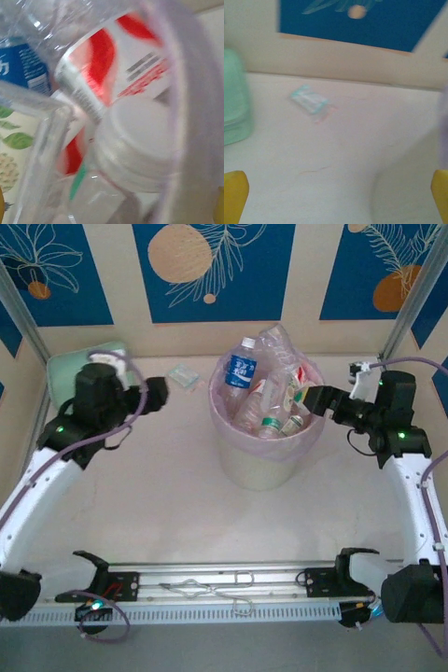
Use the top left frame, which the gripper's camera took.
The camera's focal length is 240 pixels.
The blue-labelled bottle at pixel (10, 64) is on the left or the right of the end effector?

left

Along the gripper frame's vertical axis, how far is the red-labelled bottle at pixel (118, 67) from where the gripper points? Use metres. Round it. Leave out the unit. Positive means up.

0.04

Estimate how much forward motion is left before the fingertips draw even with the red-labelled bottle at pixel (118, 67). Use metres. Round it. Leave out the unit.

0.05

